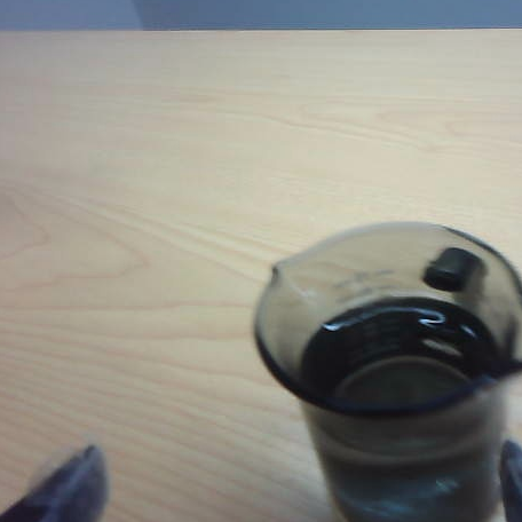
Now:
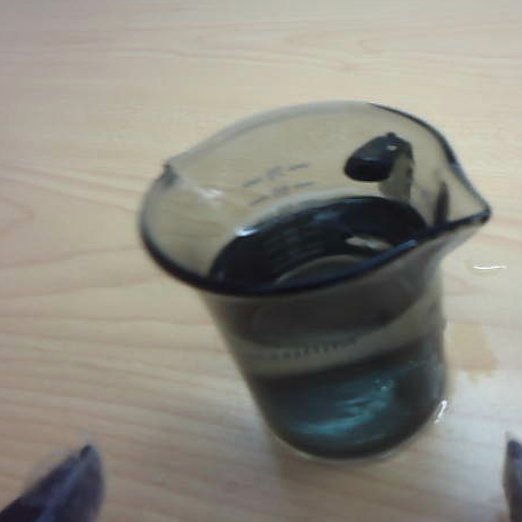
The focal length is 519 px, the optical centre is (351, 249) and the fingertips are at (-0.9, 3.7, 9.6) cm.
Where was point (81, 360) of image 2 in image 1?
[176, 405]
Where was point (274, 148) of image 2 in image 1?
[362, 254]
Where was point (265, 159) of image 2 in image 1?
[355, 265]
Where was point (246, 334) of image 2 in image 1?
[330, 433]
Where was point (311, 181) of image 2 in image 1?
[393, 285]
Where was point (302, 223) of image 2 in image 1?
[382, 320]
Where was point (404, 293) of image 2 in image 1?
[471, 418]
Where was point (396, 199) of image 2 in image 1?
[467, 309]
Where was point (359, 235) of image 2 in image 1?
[432, 338]
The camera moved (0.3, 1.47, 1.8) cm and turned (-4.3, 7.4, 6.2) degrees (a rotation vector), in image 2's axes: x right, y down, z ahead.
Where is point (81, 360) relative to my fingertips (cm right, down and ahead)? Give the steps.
Match in image 1: (176, 405)
Lens distortion: small
Corrected for the turn = (176, 405) rotated by (4.3, -7.4, -6.2) degrees = (119, 392)
Parallax in x = 119 - 81 = 38 px
Pixels from centre = 119 - 351 = -232 px
Depth = (focal length * move right - pixels from centre * move ahead) / parallax = (519 * 0.3 - (-232) * 1.8) / 38 = (155.7 - (-417.6)) / 38 = 573.3 / 38 = 15.1 cm
Right of the camera = (x - centre x) * depth / focal length = (81 - 351) * 15.1 / 519 = -7.9 cm
Down from the camera = (y - centre y) * depth / focal length = (360 - 249) * 15.1 / 519 = 3.2 cm
Offset = (right, down, depth) - fingertips = (-7.9, 3.2, 15.1) - (-0.9, 3.7, 9.6) = (-7.0, -0.5, 5.5) cm
Between the fingers? no
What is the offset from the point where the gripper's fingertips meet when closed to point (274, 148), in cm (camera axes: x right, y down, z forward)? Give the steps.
Match in image 1: (362, 254)
Lens distortion: small
Corrected for the turn = (362, 254) rotated by (4.3, -7.4, -6.2) degrees = (293, 217)
Parallax in y = 217 - 148 = 69 px
Pixels from centre = 217 - 249 = -32 px
Depth = (focal length * move down - pixels from centre * move ahead) / parallax = (519 * 1.47 - (-32) * 1.8) / 69 = (762.93 - (-57.6)) / 69 = 820.53 / 69 = 11.9 cm
Right of the camera = (x - centre x) * depth / focal length = (274 - 351) * 11.9 / 519 = -1.8 cm
Down from the camera = (y - centre y) * depth / focal length = (148 - 249) * 11.9 / 519 = -2.3 cm
Offset = (right, down, depth) - fingertips = (-1.8, -2.3, 11.9) - (-0.9, 3.7, 9.6) = (-0.9, -6.0, 2.3) cm
Between the fingers? no
